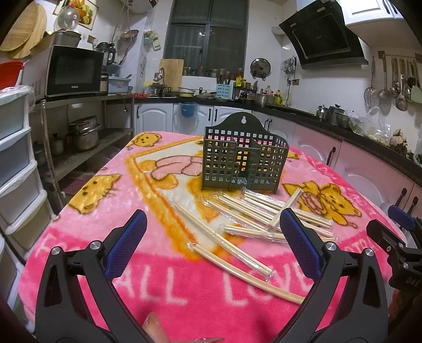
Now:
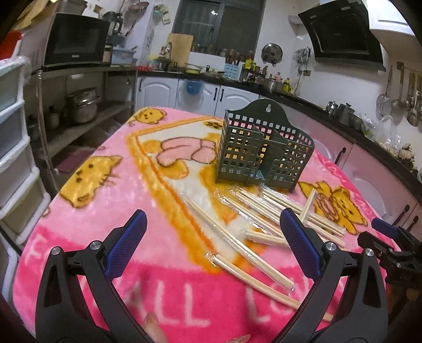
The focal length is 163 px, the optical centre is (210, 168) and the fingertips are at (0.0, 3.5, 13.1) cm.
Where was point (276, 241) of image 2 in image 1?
[253, 233]
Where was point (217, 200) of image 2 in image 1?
[201, 203]
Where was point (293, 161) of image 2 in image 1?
[271, 164]
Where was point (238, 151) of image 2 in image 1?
[217, 160]
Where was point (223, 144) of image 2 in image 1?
[203, 156]
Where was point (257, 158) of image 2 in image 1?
[236, 165]
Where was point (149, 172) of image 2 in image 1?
[144, 185]
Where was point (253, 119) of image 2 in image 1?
[231, 132]
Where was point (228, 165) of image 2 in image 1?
[210, 173]
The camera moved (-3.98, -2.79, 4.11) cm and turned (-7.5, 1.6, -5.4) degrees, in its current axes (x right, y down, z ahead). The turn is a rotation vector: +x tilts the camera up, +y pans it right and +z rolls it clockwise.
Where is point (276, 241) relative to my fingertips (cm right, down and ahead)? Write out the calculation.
Match in image 1: (253, 233)
Lens distortion: too large to triangulate
Estimated depth ≈ 19.4 cm
Right of the camera ≈ 8.9 cm
Down from the camera ≈ 10.1 cm
Offset = (right, down, depth) − fingertips = (8.9, 10.1, 19.4) − (0.0, 3.5, 13.1) = (8.9, 6.6, 6.3) cm
Would the fingertips close on that exact spot? no
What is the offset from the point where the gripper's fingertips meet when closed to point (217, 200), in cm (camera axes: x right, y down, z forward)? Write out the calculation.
Match in image 1: (201, 203)
Lens distortion: small
Corrected for the turn = (201, 203) rotated by (7.5, -1.6, 5.4) degrees = (194, 180)
Disparity in x = 194 − 217 = -23 px
Pixels from centre = 194 − 210 = -16 px
Depth = (focal length × move right − pixels from centre × move ahead) ÷ disparity = (163 × (-3.98) − (-16) × 4.11) ÷ (-23) = (-648.74 − (-65.76)) ÷ (-23) = -582.98 ÷ (-23) = 25.3 cm
Right of the camera = (x − centre x) × depth ÷ focal length = (217 − 210) × 25.3 ÷ 163 = 1.1 cm
Down from the camera = (y − centre y) × depth ÷ focal length = (200 − 168) × 25.3 ÷ 163 = 5.0 cm
Offset = (right, down, depth) − fingertips = (1.1, 5.0, 25.3) − (0.0, 3.5, 13.1) = (1.1, 1.5, 12.2) cm
Would the fingertips close on that exact spot? no
